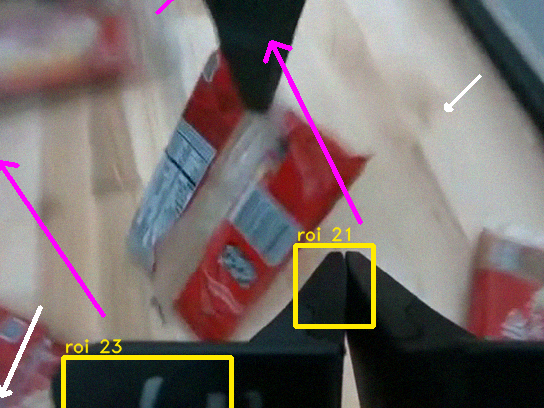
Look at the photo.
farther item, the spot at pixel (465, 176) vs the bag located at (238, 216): the spot at pixel (465, 176)
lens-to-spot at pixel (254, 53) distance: 16 centimeters
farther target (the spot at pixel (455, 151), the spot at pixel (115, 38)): the spot at pixel (115, 38)
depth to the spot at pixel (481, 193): 27 centimeters
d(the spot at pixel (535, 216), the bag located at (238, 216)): 22 centimeters
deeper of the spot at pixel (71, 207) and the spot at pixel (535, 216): the spot at pixel (71, 207)
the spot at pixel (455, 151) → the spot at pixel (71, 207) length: 31 centimeters
